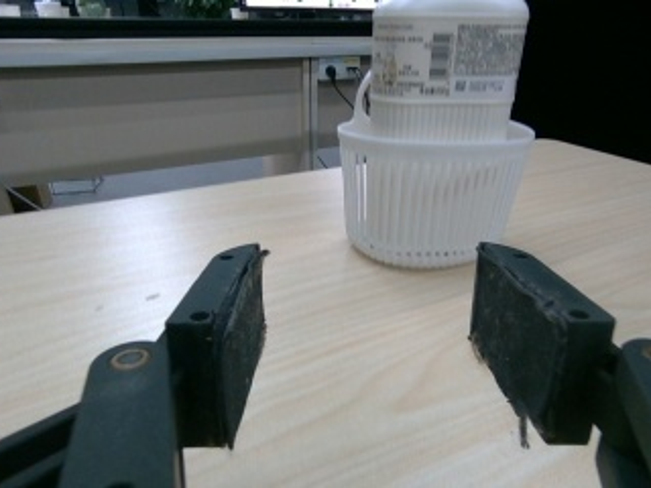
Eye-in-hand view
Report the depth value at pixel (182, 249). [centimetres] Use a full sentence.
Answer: From the viewpoint of this photo, pixel (182, 249) is 36.8cm away.
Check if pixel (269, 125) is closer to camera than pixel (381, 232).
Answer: No.
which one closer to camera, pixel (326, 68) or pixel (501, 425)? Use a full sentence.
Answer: Weighing pixel (326, 68) against pixel (501, 425) for camera distance, the nearer is pixel (501, 425).
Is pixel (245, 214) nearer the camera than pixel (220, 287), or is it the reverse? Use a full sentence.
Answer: Between pixel (245, 214) and pixel (220, 287), the one more in the foreground is pixel (220, 287).
